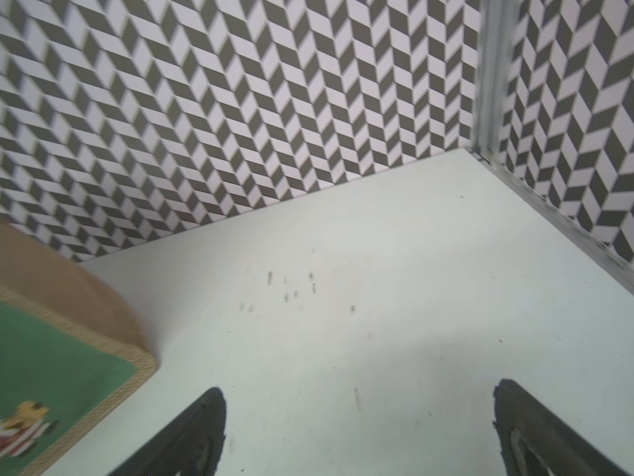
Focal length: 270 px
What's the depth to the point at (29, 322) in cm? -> 21.0
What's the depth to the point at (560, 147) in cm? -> 30.5
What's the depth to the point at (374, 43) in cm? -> 35.2
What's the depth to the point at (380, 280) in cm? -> 27.1
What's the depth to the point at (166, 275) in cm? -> 38.7
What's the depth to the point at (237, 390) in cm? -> 22.5
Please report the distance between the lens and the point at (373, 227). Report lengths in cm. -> 34.0
